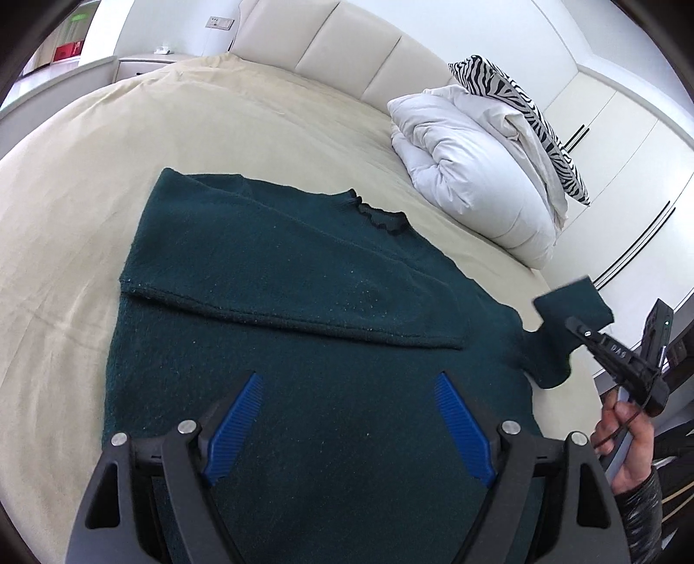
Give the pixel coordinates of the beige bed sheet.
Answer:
(129,129)

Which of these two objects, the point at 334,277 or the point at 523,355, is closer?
the point at 334,277

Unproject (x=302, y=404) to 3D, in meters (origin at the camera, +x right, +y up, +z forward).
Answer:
(-0.025, -0.058, 0.137)

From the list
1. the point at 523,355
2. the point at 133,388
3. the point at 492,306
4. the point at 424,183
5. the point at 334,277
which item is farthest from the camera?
the point at 424,183

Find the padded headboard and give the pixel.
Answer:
[347, 47]

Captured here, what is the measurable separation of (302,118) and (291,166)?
290mm

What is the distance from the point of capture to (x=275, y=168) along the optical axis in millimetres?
279

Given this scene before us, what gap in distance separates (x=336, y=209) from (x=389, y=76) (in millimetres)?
1394

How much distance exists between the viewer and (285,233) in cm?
21.2

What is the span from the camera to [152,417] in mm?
90

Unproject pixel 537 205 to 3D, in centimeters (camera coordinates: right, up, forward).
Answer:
(48.2, 24.0, 51.6)

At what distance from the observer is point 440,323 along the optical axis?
256 millimetres

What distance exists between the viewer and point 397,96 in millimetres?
1161

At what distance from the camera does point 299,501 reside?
103 millimetres

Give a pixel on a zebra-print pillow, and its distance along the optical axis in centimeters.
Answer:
[520, 113], 39.0 centimeters

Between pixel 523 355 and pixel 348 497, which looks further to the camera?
pixel 523 355

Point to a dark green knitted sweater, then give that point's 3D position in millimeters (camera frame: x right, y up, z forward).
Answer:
(303,329), at (-28, -19, 166)

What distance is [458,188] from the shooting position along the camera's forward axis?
18.53 inches

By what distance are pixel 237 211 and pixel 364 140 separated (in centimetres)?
56.6

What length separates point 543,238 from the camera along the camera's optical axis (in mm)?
585

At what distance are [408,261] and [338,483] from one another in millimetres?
247

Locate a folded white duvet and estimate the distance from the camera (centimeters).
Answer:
(472, 173), 44.2 centimeters

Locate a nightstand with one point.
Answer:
(143, 65)
